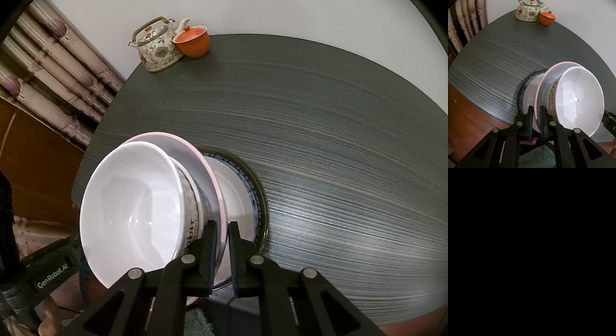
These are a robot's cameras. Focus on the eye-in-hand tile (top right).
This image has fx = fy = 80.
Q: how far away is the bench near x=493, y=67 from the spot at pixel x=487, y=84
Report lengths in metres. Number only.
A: 0.05
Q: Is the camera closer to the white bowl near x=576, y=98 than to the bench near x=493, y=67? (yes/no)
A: yes
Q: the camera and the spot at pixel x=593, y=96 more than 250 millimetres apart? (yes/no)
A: no
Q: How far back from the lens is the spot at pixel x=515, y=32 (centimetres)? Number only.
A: 27
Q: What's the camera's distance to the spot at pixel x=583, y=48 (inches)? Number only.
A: 14
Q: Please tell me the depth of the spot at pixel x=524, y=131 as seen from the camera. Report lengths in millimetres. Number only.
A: 68
